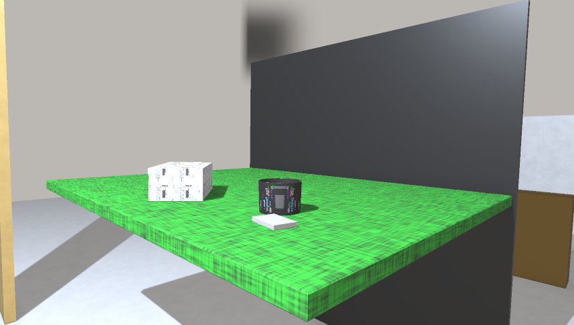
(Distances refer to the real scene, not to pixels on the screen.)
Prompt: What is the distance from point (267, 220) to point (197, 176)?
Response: 28 cm

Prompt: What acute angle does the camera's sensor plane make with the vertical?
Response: 4 degrees

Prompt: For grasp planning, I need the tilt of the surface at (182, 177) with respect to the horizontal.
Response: 90 degrees

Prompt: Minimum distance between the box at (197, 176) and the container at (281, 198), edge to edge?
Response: 16 cm

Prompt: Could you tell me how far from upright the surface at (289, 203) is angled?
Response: 2 degrees

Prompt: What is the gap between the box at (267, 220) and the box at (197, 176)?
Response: 23 cm

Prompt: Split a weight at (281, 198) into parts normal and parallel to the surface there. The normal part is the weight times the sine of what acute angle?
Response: 2 degrees

